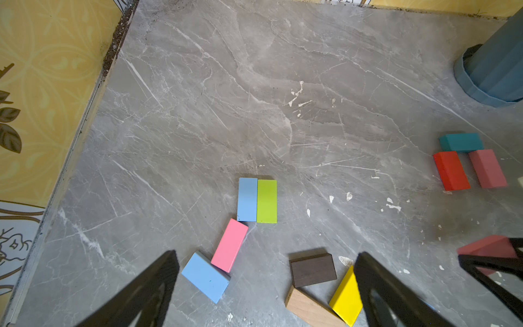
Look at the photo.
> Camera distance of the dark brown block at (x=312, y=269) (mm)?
Around 250 mm.
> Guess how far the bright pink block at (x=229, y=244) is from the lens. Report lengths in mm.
Around 255 mm.
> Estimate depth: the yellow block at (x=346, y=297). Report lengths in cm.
Around 24.1 cm.
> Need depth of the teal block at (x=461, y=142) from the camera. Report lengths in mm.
Around 318 mm.
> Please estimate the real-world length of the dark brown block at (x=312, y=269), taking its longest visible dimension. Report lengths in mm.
Around 60 mm.
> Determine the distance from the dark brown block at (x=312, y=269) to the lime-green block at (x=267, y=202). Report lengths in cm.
Around 10.5 cm.
